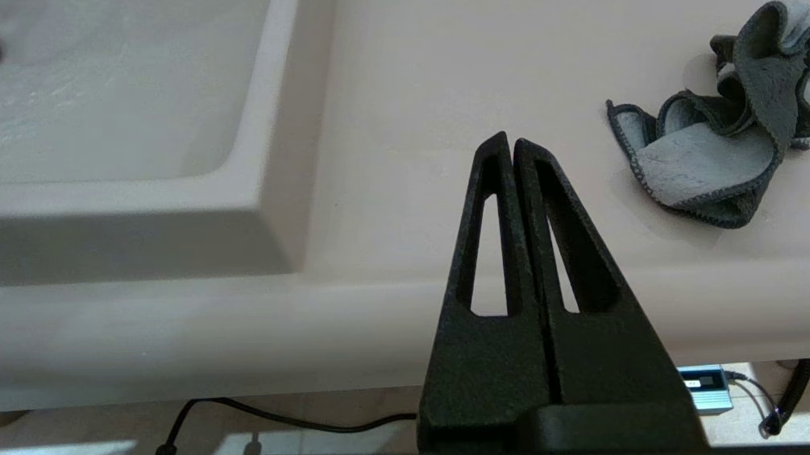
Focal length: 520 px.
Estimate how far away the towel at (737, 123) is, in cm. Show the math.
Actual size: about 9.7 cm
Endpoints: (640, 184), (808, 81)
Size in pixels = sqrt((808 - 640)^2 + (184 - 81)^2) = 197 px
Distance = focal length * actual size / size in pixels = 520 * 9.7 / 197 = 25.6 cm
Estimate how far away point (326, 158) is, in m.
0.285
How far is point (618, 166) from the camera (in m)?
0.292
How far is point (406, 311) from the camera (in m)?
0.233
